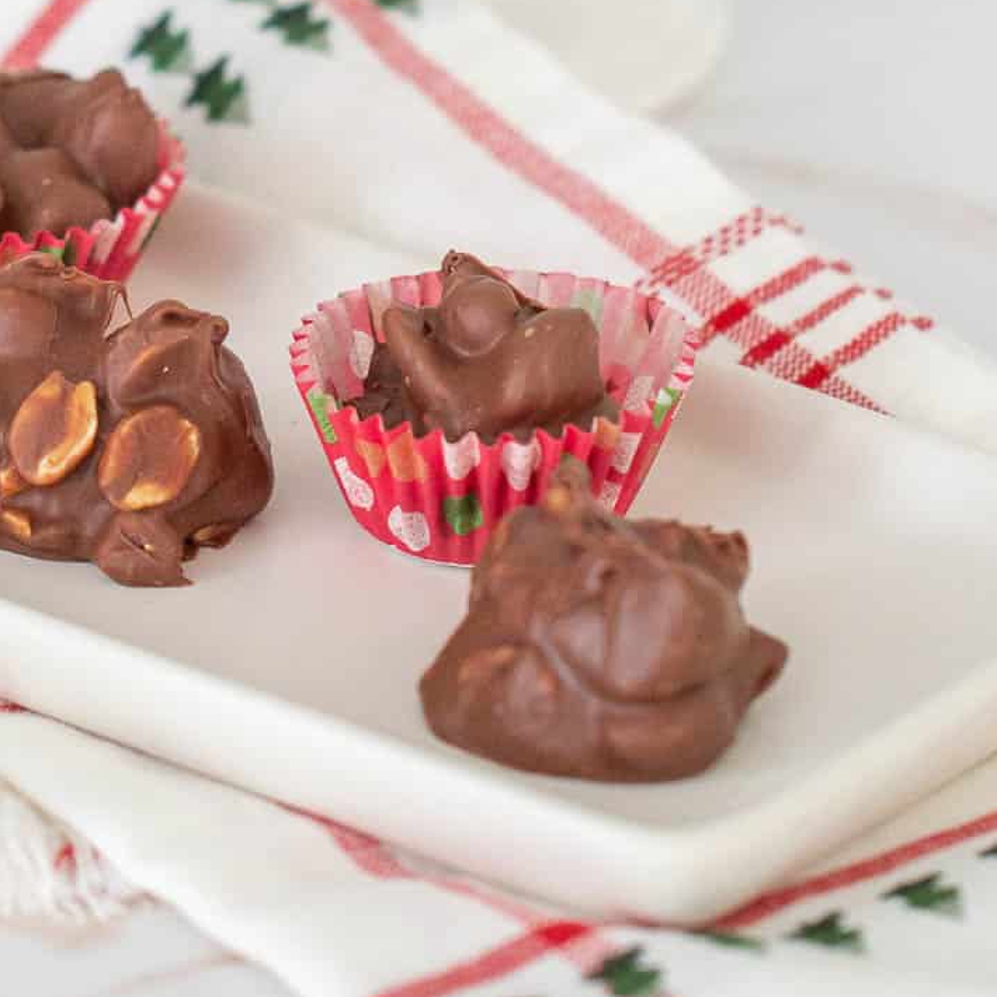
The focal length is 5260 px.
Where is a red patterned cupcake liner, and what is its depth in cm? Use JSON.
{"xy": [473, 471], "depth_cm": 60.5}
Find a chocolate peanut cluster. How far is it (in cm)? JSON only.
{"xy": [82, 424], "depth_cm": 61.1}
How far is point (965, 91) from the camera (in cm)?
79.1
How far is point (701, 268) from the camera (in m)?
0.68
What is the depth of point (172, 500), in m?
0.61
